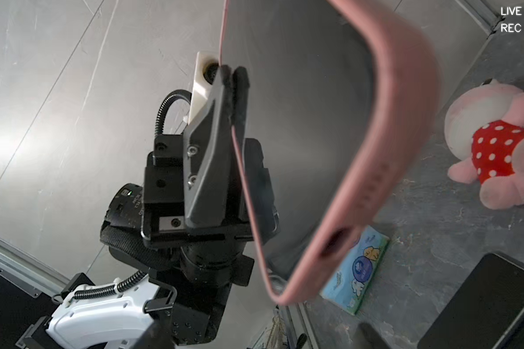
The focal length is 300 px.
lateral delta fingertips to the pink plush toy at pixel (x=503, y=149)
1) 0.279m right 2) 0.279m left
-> 1)
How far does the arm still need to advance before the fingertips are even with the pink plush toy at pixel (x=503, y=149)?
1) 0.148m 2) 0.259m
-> 2)
